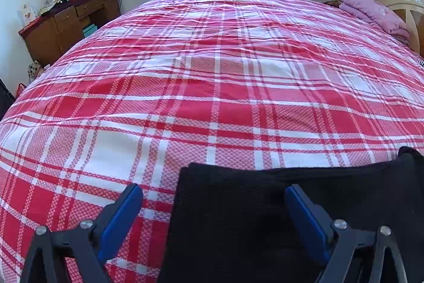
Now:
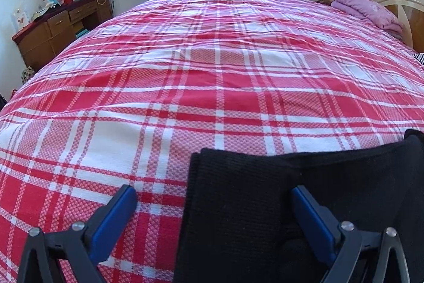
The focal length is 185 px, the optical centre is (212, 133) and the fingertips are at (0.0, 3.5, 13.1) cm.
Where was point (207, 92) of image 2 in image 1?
[204, 104]
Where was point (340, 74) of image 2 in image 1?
[339, 86]
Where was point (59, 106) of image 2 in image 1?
[64, 112]
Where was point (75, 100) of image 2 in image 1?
[79, 106]
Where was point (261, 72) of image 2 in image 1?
[259, 83]
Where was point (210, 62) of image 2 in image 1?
[209, 71]
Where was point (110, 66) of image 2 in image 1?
[113, 73]
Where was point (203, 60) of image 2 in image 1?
[202, 68]
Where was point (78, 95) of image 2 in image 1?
[83, 101]
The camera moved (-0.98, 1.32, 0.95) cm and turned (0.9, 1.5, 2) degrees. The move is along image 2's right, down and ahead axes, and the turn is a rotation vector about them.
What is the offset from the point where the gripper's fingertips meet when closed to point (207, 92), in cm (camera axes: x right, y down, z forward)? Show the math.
Match in image 1: (204, 104)
Lens distortion: small
Corrected for the turn = (204, 104) rotated by (-0.9, -1.5, -2) degrees = (198, 107)
Disparity in y = 107 - 92 = 15 px
Pixels from centre = 107 - 133 = -26 px
Depth = (focal length * move down - pixels from centre * move ahead) / disparity = (185 * 1.32 - (-26) * 0.95) / 15 = (244.2 - (-24.7)) / 15 = 268.9 / 15 = 17.9 cm
Right of the camera = (x - centre x) * depth / focal length = (207 - 212) * 17.9 / 185 = -0.5 cm
Down from the camera = (y - centre y) * depth / focal length = (92 - 133) * 17.9 / 185 = -4.0 cm
From the fingertips = (right, down, depth) - fingertips = (-0.5, -4.0, 17.9) - (0.0, 3.5, 13.1) = (-0.5, -7.5, 4.8) cm
Between the fingers? no
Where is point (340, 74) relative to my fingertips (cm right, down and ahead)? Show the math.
Match in image 1: (339, 86)
Lens distortion: too large to triangulate
Depth by eye ~ 21.4 cm
Right of the camera ~ 19.0 cm
Down from the camera ~ -8.8 cm
From the fingertips = (right, down, depth) - fingertips = (19.0, -8.8, 21.4) - (0.0, 3.5, 13.1) = (19.0, -12.3, 8.3) cm
Between the fingers? no
